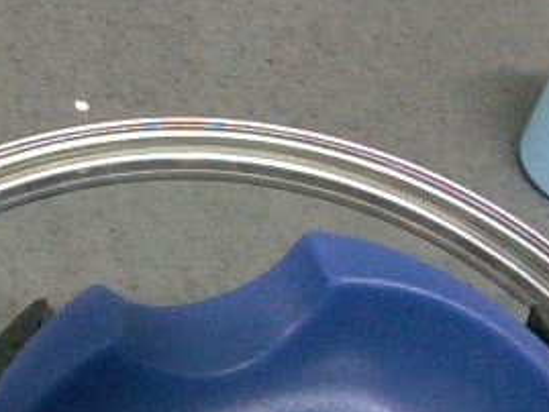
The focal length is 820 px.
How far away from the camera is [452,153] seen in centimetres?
39.0

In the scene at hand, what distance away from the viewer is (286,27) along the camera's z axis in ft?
1.383

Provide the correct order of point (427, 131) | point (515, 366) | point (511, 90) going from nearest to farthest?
point (515, 366)
point (427, 131)
point (511, 90)

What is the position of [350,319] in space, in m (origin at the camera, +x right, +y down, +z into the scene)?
(0.007, 0.011, 0.080)

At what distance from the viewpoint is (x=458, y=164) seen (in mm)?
387

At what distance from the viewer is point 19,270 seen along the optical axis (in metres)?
0.288

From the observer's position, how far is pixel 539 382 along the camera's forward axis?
0.259 ft

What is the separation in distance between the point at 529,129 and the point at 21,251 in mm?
237

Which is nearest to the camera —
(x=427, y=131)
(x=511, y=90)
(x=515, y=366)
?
(x=515, y=366)

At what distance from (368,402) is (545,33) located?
1.449 feet

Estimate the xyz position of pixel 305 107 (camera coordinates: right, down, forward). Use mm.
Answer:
(14, -47, 385)

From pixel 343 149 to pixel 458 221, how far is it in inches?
0.92

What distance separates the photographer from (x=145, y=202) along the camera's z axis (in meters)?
0.322

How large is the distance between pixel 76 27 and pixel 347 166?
0.269 m

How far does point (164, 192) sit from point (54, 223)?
0.154 feet

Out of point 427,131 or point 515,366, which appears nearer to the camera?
point 515,366

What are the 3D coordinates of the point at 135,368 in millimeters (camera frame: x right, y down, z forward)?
(-13, 15, 75)

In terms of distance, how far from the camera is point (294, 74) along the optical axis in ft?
1.307

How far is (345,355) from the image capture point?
0.081 m

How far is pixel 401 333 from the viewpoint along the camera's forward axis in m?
0.081

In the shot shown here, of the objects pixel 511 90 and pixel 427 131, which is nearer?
pixel 427 131

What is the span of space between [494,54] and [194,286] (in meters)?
0.241
